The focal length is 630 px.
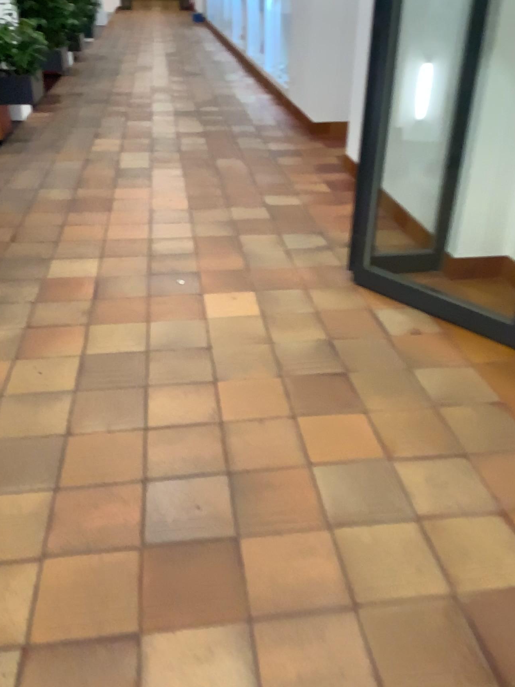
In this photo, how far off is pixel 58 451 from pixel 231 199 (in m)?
2.59

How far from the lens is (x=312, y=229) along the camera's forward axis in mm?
3764

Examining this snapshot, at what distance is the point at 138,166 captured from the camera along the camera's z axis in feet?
15.8

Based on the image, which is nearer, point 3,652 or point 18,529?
point 3,652

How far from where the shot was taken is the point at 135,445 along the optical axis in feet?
6.71

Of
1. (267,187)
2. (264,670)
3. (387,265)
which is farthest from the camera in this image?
(267,187)

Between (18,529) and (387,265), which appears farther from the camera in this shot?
(387,265)

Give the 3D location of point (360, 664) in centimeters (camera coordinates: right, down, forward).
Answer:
(23, 71, 141)

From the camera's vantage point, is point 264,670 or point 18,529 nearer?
point 264,670

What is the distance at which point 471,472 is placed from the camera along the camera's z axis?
1.95 metres

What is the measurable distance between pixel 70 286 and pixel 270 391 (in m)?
1.29

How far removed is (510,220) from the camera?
2.99 meters

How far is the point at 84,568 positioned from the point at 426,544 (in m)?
0.90

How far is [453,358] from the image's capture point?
251cm

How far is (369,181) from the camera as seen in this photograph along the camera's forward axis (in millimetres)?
2853

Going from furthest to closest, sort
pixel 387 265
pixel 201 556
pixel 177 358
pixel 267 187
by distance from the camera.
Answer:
1. pixel 267 187
2. pixel 387 265
3. pixel 177 358
4. pixel 201 556

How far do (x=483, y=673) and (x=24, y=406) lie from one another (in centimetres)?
162

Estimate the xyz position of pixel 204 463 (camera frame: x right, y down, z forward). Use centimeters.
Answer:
(-16, 37, 198)

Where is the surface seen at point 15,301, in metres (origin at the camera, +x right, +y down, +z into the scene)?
(-1.12, -0.19, 2.91)

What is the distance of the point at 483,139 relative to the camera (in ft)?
9.30

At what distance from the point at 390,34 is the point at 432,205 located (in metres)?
1.12

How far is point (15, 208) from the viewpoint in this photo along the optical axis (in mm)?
4051

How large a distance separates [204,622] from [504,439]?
1.16m
